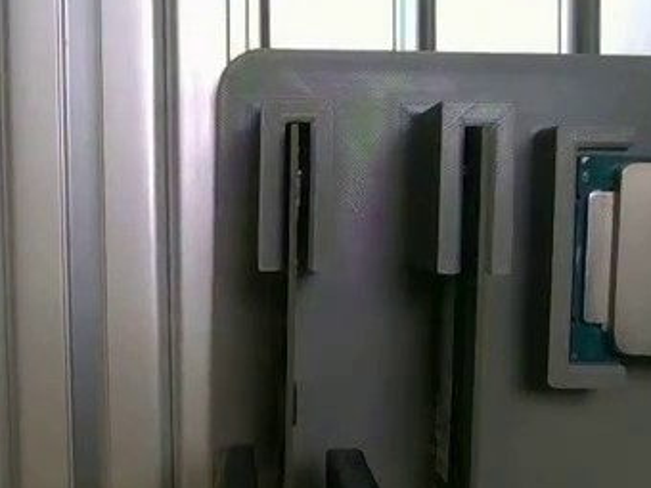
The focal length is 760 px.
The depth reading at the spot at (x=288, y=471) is 172mm.
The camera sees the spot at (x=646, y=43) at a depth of 192mm.
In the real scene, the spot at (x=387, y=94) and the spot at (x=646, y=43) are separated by 65mm, point to point.
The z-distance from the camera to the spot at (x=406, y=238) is 179mm.
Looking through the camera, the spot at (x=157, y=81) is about 178mm away.
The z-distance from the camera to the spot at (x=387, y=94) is 178mm.
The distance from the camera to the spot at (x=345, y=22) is 183mm.
